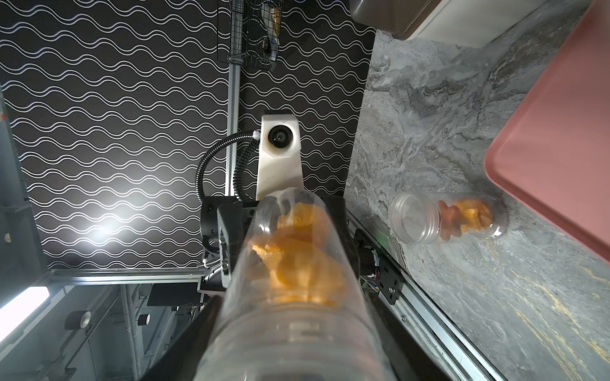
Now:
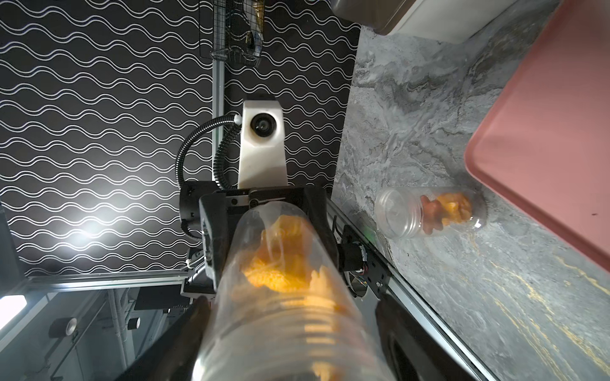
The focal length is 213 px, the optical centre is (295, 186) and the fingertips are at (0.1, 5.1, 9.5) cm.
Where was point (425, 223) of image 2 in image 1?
[443, 230]
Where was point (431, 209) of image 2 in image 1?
[449, 215]
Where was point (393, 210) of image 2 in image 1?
[409, 216]
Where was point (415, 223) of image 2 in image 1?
[432, 229]
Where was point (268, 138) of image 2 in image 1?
[285, 149]
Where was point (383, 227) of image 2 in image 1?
[399, 232]
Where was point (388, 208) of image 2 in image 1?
[403, 213]
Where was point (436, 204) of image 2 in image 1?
[455, 210]
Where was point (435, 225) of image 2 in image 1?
[453, 231]
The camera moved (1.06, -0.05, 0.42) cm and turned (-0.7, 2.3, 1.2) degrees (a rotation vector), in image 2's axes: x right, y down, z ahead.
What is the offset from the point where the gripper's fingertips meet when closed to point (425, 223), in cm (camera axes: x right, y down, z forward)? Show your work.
Match in image 1: (443, 230)
Lens distortion: small
Without the rotation = (443, 230) rotated by (0.7, -2.3, -1.2) degrees = (431, 223)
Disparity in x = 431 - 425 = 6 px, too small to triangulate
Depth by eye ≈ 28.8 cm
Right of the camera ≈ 17.6 cm
Down from the camera ≈ 4.7 cm
Offset = (right, down, depth) - fingertips = (17.6, 4.7, 28.8) - (0.1, 5.1, 9.5) = (17.5, -0.4, 19.3) cm
Between the fingers? no
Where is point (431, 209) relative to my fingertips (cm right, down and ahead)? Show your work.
Match in image 1: (449, 215)
Lens distortion: small
Without the rotation = (449, 215) rotated by (0.7, -2.3, -1.2) degrees = (437, 209)
Disparity in x = 437 - 431 = 6 px, too small to triangulate
Depth by eye ≈ 28.2 cm
Right of the camera = (x - centre x) * depth / focal length = (431 - 295) * 28.2 / 213 = 18.0 cm
Down from the camera = (y - centre y) * depth / focal length = (209 - 186) * 28.2 / 213 = 3.0 cm
Offset = (right, down, depth) - fingertips = (18.0, 3.0, 28.2) - (0.1, 5.1, 9.5) = (17.9, -2.1, 18.7) cm
Between the fingers? no
